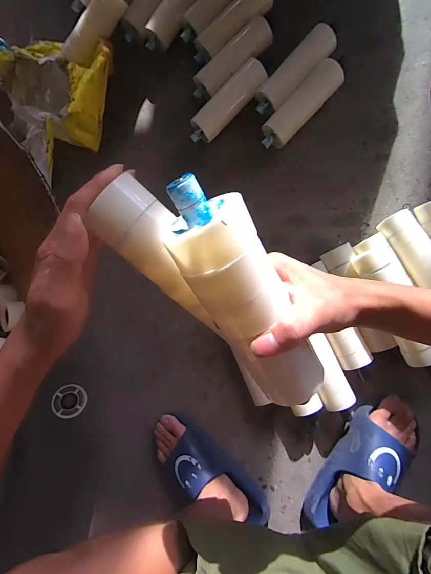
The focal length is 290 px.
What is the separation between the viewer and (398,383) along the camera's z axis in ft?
2.06

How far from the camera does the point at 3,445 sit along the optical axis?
26.0 centimetres

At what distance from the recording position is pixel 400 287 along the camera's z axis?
0.24 m

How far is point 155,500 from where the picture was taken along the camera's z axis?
648 millimetres

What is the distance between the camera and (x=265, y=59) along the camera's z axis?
62.3 cm

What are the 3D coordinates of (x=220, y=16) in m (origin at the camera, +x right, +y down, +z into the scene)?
(0.012, -0.583, 0.631)

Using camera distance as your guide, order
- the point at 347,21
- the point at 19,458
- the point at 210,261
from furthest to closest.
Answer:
the point at 19,458, the point at 347,21, the point at 210,261

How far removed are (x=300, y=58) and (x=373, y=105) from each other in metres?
0.18

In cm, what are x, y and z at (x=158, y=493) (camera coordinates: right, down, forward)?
(-12.5, 45.7, 64.7)

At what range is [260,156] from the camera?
64.7cm

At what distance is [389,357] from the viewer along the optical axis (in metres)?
0.62

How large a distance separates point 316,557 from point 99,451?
19.61 inches

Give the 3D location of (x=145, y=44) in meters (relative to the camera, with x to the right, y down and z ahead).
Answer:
(-0.161, -0.559, 0.674)

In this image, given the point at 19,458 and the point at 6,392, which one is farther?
the point at 19,458

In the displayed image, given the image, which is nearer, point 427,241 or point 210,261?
point 210,261

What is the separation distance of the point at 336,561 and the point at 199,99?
0.84 metres

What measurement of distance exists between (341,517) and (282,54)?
3.018 feet

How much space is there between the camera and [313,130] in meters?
0.63

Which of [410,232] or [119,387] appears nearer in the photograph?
[410,232]

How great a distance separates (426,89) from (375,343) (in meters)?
0.53

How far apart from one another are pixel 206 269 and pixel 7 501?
2.853 feet

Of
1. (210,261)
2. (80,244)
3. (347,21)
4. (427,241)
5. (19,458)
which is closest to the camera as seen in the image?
(210,261)

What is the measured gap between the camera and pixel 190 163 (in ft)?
2.20
